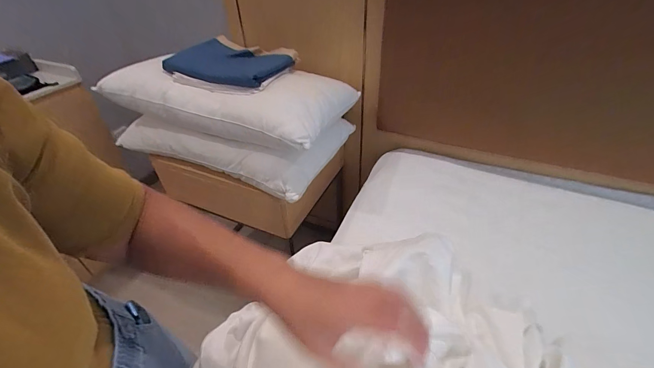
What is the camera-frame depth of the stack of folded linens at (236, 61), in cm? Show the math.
Edge pixels: (162, 67), (294, 60)
Real size parallel to the image plane ≈ 40.1 cm
Size in the image = √((294 − 162)² + (67 − 60)²) = 132 px
Focal length ≈ 310 px
Depth = focal length × real size ÷ size in the image = 310 × 40.1 ÷ 132 = 94.2 cm
